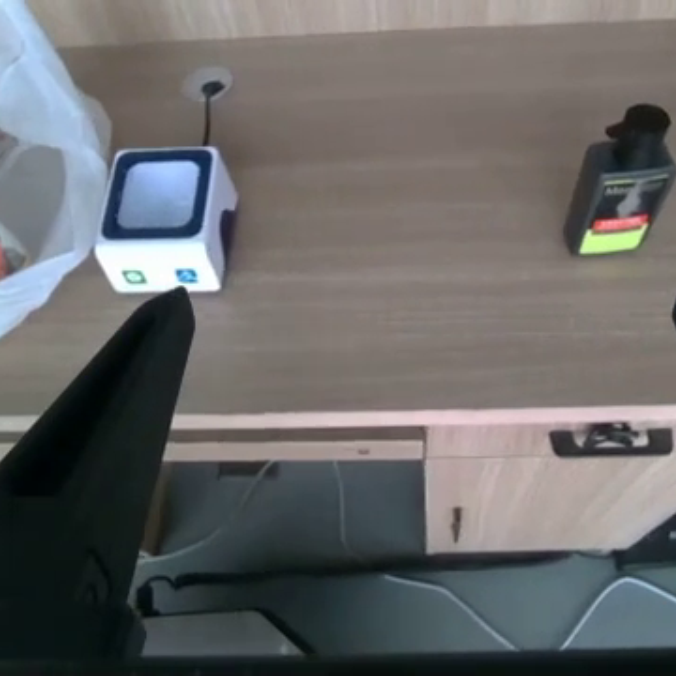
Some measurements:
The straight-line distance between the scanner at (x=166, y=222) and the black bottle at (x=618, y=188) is 35.2 centimeters.
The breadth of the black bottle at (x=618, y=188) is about 6.8 centimeters.
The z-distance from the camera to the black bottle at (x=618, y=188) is 45.0 centimeters.
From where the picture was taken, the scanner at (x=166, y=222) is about 49.6 centimeters away.
